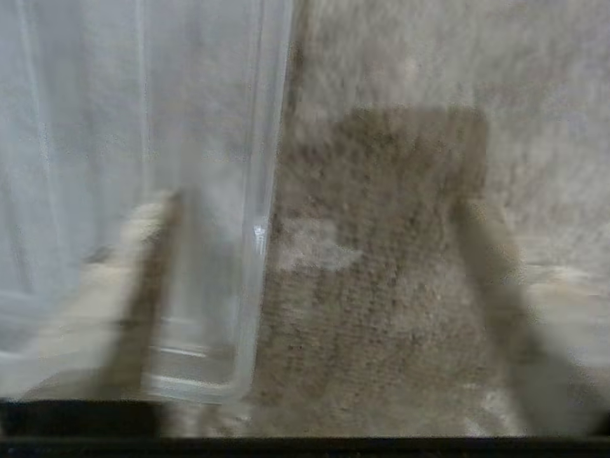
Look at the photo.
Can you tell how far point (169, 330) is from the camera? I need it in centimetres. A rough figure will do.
16cm
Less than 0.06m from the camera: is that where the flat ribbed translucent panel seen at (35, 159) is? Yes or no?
no
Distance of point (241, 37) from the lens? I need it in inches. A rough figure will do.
4in
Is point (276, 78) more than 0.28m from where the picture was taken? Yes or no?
no
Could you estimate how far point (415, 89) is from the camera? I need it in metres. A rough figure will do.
0.12m
